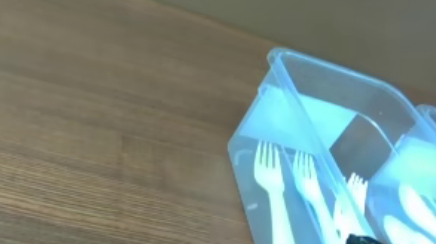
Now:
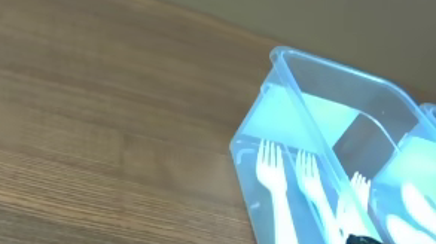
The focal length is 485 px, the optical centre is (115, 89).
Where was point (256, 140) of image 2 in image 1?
[254, 141]
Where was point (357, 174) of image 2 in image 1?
[354, 175]
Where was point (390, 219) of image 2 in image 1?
[387, 220]
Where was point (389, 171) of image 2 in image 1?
[386, 172]
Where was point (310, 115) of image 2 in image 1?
[307, 116]
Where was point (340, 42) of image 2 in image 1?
[337, 43]
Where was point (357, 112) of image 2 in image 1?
[355, 113]
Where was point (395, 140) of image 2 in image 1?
[392, 141]
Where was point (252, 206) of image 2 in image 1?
[249, 207]
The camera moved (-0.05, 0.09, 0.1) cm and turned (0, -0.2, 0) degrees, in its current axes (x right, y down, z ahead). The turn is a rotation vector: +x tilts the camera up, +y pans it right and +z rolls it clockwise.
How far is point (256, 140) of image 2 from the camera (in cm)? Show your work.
In image 1: (254, 141)
Lens distortion: small
With the camera's turn undone = (254, 141) rotated by (0, 0.2, 0) degrees = (256, 141)
Shift in y = 141 - 140 = 1 px, too small to triangulate
Depth by eye ~ 41.0 cm
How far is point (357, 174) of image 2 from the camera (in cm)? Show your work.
In image 1: (354, 175)
Lens distortion: small
With the camera's turn undone = (354, 175) rotated by (0, 0.2, 0) degrees = (356, 175)
Shift in x = 356 - 357 = -1 px, too small to triangulate
Depth by eye ~ 42.7 cm
